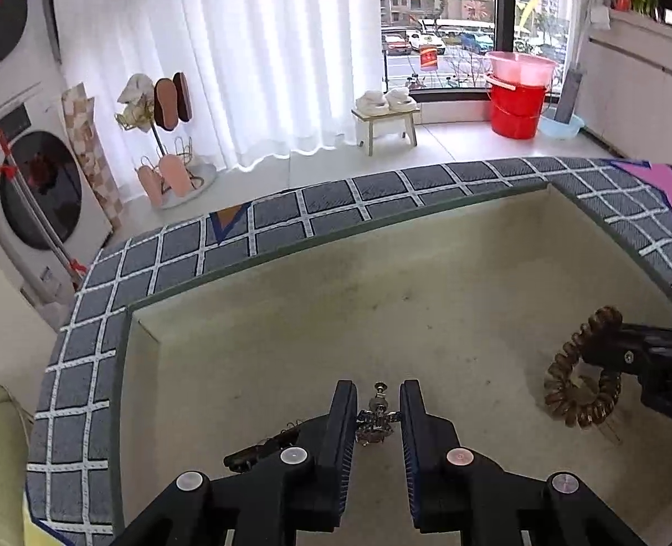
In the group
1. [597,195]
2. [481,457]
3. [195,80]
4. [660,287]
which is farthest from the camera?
[195,80]

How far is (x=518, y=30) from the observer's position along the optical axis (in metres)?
1.379

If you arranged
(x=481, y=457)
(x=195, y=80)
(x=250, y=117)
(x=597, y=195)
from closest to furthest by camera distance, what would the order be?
(x=481, y=457) < (x=597, y=195) < (x=195, y=80) < (x=250, y=117)

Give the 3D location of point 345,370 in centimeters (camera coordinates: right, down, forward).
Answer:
(0.4, 4.7, 16.0)

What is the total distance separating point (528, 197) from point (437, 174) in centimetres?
9.3

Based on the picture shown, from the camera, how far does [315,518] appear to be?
6.1 centimetres

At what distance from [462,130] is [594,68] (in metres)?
0.920

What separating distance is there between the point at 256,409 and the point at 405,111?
1520mm

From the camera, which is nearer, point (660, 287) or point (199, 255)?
point (660, 287)

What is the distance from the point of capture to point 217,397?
0.525 feet

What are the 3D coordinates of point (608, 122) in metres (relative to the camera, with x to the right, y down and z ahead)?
(1.440, -0.882, 1.299)

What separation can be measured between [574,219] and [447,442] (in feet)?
0.617

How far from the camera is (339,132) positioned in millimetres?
1647

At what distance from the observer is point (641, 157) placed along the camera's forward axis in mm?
1135

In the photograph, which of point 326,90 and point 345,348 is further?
point 326,90

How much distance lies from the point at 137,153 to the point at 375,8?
133.8cm

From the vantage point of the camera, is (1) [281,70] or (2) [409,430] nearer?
(2) [409,430]

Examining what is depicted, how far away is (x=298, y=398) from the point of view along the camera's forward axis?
0.153m

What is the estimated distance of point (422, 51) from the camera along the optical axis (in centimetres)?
150.9

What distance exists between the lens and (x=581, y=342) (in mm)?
123

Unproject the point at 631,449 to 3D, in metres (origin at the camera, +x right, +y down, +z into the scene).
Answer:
(0.134, 0.080, 0.096)

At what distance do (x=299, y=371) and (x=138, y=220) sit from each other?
1.693m

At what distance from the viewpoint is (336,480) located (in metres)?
0.069
